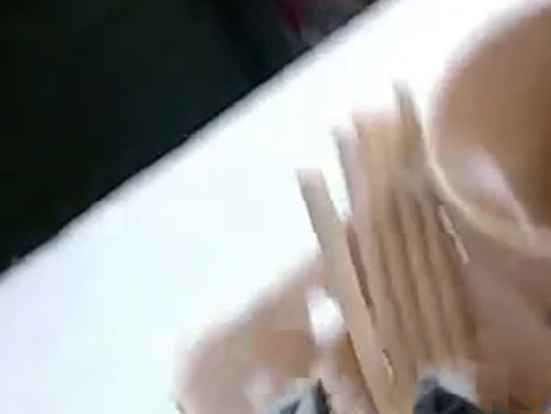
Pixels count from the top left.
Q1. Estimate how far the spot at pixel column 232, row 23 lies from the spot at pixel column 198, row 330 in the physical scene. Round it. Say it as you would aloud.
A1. Thirty-six centimetres

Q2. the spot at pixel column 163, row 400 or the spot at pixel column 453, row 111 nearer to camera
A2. The spot at pixel column 453, row 111

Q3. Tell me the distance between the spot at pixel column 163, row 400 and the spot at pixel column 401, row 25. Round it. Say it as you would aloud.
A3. Twenty centimetres

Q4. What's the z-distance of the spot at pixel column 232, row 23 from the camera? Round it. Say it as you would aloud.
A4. Sixty-eight centimetres

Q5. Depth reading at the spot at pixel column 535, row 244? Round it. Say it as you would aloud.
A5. Seventeen centimetres

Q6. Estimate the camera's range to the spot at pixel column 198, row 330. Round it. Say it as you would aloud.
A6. Thirty-eight centimetres

